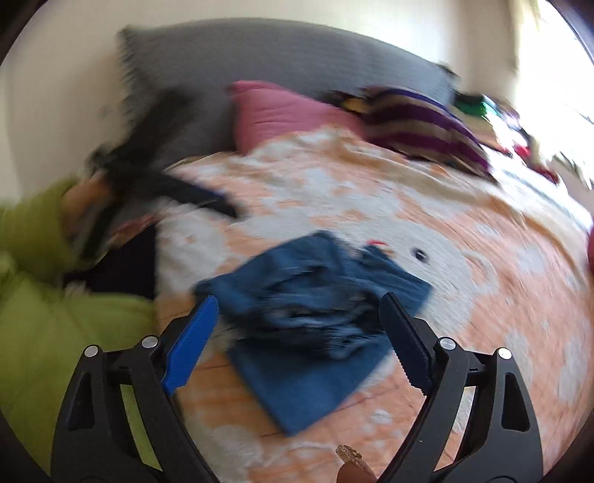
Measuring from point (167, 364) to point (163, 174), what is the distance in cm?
15.0

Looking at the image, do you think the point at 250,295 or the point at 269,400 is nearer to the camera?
the point at 269,400

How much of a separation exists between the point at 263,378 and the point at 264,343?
0.037 metres

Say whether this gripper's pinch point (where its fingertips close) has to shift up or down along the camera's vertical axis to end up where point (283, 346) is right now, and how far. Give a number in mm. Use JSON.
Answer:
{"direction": "down", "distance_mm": 67}

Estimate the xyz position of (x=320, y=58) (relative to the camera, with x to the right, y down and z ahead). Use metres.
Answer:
(0.105, -0.785, 0.776)

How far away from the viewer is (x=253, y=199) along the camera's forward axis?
47.9cm

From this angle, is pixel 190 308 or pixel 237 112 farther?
pixel 237 112

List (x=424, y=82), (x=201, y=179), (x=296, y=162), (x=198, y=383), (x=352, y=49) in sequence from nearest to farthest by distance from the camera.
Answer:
1. (x=198, y=383)
2. (x=201, y=179)
3. (x=296, y=162)
4. (x=352, y=49)
5. (x=424, y=82)

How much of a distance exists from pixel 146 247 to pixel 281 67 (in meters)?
0.821

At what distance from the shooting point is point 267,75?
722mm

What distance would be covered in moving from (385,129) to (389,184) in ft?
0.906

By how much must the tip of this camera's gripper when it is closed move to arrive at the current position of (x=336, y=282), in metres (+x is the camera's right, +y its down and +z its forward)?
(0.035, 0.006, 0.077)

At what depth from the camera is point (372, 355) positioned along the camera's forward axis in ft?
0.626

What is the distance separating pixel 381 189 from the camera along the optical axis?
52.3 cm

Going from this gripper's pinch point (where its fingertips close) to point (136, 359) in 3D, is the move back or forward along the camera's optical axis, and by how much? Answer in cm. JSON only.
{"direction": "back", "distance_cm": 7.3}

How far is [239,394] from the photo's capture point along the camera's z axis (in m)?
0.166

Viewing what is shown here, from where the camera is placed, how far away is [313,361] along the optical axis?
18.6cm

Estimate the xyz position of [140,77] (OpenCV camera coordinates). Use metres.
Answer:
(-0.547, -0.558, 0.506)

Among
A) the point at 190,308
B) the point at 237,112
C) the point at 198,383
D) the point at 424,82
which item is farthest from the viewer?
the point at 424,82

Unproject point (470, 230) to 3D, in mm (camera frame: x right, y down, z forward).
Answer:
(364, -12, 377)

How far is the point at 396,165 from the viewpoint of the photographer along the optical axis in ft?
1.900

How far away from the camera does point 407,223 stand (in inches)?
15.87

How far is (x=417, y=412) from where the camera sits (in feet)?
0.466

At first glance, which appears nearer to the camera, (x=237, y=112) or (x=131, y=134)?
(x=131, y=134)

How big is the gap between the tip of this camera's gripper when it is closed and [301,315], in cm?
5.7

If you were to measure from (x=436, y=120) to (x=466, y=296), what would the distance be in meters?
0.673

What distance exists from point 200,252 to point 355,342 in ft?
0.846
